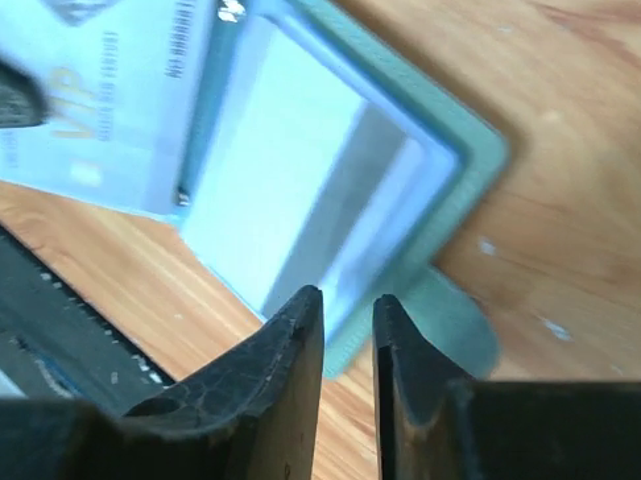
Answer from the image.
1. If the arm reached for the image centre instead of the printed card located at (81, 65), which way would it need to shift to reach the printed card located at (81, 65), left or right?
Left
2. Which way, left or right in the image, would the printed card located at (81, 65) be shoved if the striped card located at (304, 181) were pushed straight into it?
Left
